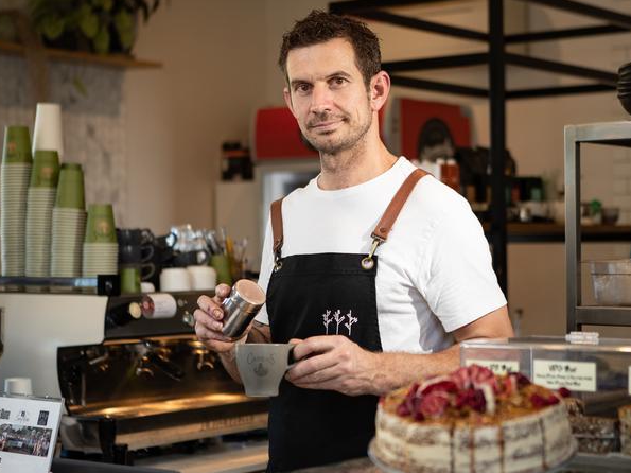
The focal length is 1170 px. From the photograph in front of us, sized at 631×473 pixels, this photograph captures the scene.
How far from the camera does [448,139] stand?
6605 mm

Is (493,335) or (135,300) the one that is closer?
(493,335)

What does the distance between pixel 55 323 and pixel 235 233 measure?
4064 millimetres

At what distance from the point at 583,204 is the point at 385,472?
4.56 meters

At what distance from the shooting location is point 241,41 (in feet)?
25.8

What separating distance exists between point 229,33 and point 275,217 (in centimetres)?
551

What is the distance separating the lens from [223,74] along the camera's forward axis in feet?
25.3

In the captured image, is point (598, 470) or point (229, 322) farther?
point (229, 322)

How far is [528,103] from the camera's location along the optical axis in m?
7.11

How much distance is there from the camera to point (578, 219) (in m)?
2.34

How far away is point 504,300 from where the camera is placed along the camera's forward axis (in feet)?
7.09

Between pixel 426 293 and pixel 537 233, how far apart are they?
3363 mm

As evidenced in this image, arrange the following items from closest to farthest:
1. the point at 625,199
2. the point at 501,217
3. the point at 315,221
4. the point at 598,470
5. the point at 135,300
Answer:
the point at 598,470, the point at 315,221, the point at 135,300, the point at 501,217, the point at 625,199

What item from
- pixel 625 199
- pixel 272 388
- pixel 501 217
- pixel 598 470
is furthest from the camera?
pixel 625 199

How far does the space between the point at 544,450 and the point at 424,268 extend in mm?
787

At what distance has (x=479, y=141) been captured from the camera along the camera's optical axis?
727 centimetres

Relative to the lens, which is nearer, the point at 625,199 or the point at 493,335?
the point at 493,335

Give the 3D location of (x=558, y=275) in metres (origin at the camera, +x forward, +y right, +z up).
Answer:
(7.03, 1.46, -0.23)

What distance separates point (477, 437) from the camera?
1400mm

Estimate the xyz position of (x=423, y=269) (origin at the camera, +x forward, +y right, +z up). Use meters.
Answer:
(2.19, 0.20, -0.06)

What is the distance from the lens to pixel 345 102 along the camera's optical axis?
7.29 ft

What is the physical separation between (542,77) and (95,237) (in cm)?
431

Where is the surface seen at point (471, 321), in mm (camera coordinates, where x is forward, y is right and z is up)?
(2129, 284, -156)
